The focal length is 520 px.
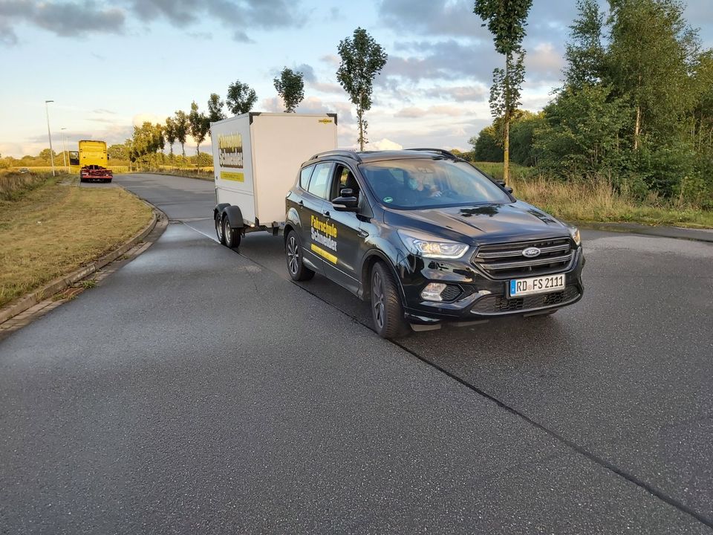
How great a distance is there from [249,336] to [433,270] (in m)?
2.08

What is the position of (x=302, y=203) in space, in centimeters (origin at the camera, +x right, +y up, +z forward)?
(-76, 89, 733)

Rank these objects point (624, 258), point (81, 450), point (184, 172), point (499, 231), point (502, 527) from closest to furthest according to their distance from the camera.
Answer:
point (502, 527) < point (81, 450) < point (499, 231) < point (624, 258) < point (184, 172)

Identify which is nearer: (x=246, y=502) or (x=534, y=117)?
(x=246, y=502)

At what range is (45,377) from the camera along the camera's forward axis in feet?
14.5

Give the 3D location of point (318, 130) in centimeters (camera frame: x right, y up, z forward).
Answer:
(-74, 265, 1006)

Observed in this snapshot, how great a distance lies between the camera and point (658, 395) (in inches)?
145

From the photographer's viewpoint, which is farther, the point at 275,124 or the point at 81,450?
the point at 275,124

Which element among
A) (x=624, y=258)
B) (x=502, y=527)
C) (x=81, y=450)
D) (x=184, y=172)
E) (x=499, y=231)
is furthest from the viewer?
(x=184, y=172)

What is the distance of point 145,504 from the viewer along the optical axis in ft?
8.73

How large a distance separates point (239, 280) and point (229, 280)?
0.52 feet

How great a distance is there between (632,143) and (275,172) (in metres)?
18.7

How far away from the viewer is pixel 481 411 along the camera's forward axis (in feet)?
11.7

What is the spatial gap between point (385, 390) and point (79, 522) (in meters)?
2.15

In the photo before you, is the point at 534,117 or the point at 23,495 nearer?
the point at 23,495

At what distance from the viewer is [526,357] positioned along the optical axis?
451 cm

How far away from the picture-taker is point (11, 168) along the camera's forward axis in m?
59.1

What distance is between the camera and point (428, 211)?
5.16 m

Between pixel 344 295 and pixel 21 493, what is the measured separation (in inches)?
180

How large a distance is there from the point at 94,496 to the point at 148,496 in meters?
0.29

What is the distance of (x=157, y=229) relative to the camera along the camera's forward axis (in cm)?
1542

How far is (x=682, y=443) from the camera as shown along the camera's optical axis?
3.06 metres

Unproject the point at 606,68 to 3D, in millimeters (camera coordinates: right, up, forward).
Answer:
(11581, 9206, 24109)
